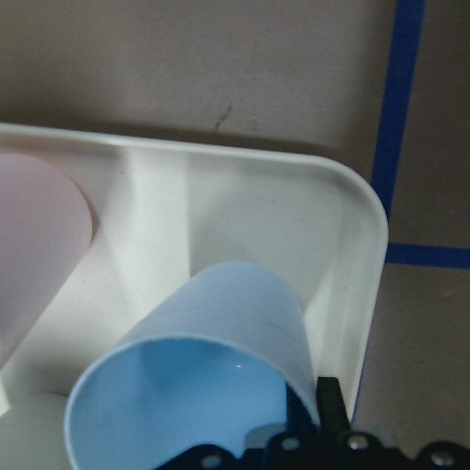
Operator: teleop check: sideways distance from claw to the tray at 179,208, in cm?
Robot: Left by 5.7cm.
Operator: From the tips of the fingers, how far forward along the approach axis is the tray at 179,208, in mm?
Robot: 46mm.
